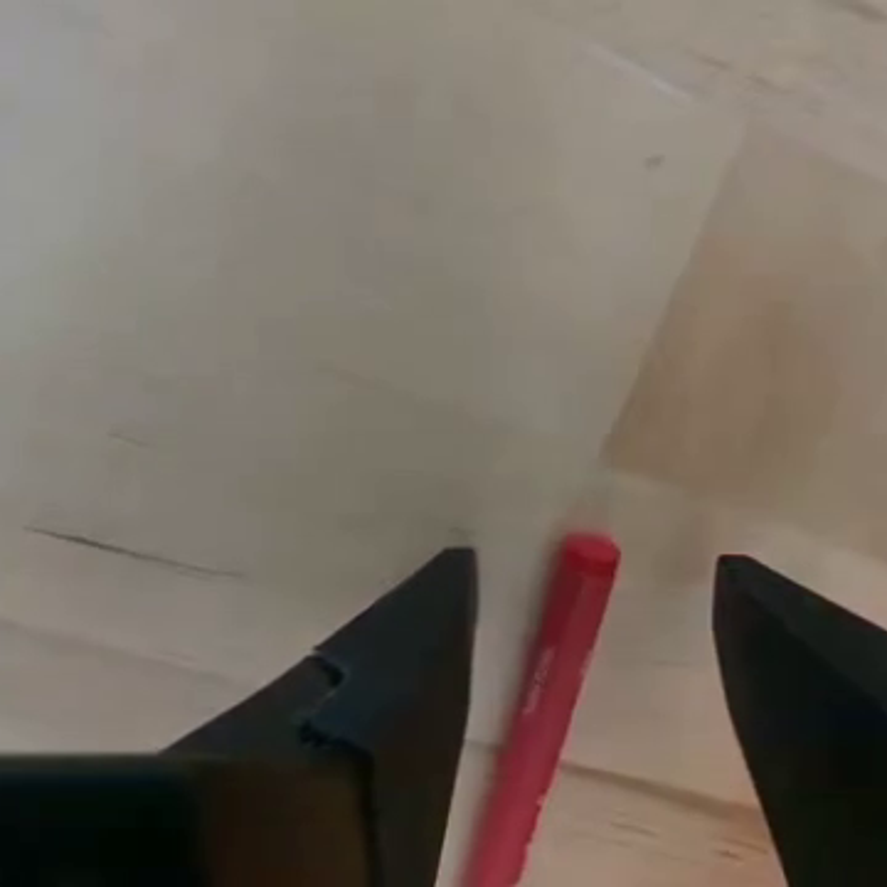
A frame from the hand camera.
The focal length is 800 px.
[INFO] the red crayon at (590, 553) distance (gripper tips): 0.7cm
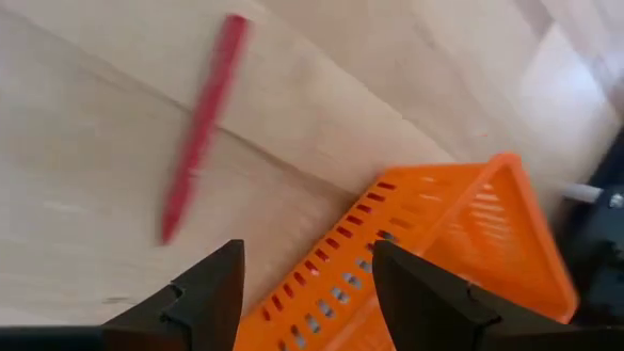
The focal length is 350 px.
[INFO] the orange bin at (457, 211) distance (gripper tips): 5.7cm
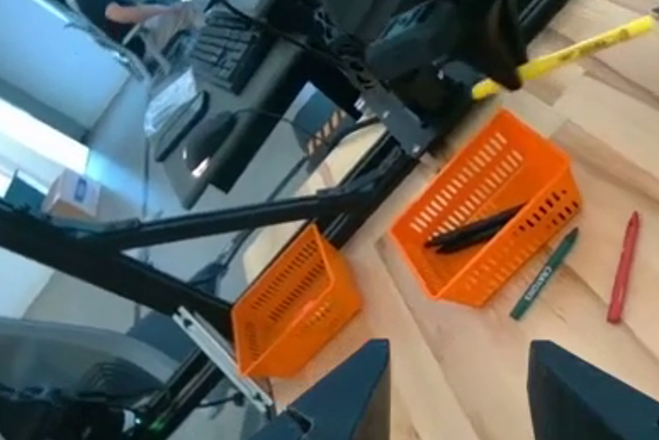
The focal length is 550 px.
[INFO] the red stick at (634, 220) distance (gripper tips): 34.0cm
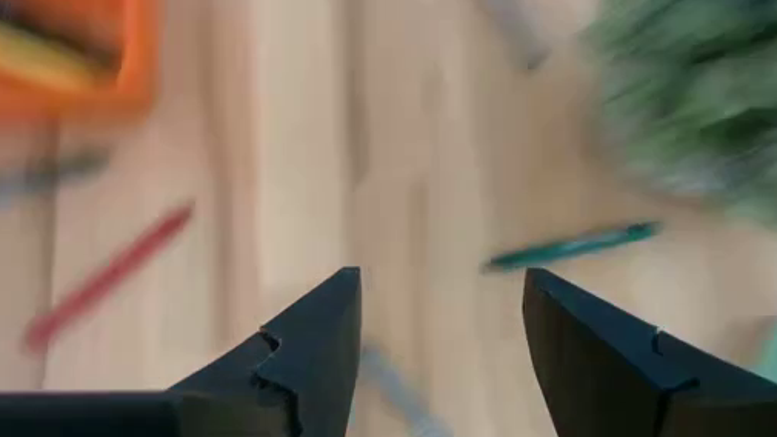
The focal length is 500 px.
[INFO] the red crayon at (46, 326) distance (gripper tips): 20.3cm
